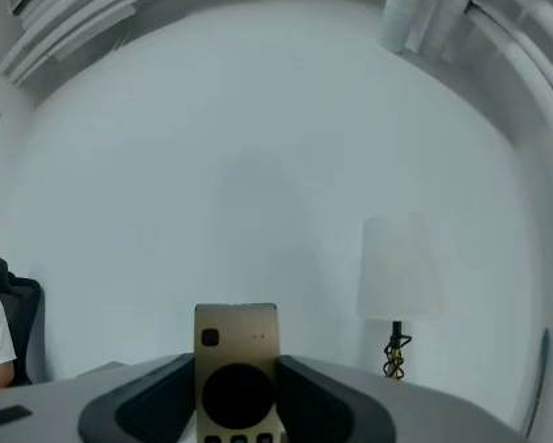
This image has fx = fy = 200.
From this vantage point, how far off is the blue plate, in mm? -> not in the image
cream-gold remote control visible? (Y/N) -> Y
